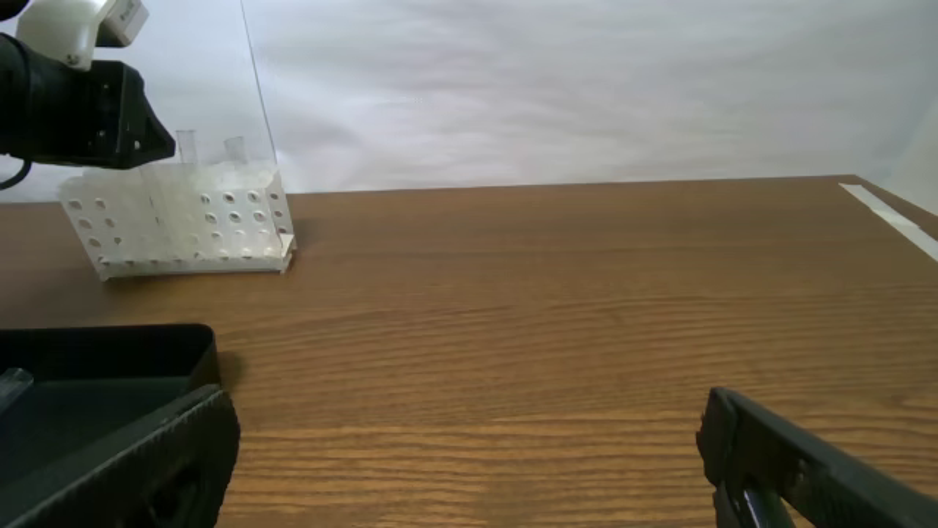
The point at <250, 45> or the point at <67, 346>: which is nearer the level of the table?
point at <67, 346>
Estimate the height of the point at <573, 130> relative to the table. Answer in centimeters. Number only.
7.2
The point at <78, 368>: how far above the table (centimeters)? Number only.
1.6
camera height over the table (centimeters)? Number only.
24.7
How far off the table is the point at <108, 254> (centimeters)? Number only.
2.3
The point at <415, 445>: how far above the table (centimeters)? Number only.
0.0
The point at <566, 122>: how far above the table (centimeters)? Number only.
8.1
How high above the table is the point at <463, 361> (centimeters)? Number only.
0.0
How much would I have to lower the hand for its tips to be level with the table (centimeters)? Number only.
17.1
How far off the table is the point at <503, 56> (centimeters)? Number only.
15.9
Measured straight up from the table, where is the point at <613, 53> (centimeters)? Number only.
16.0
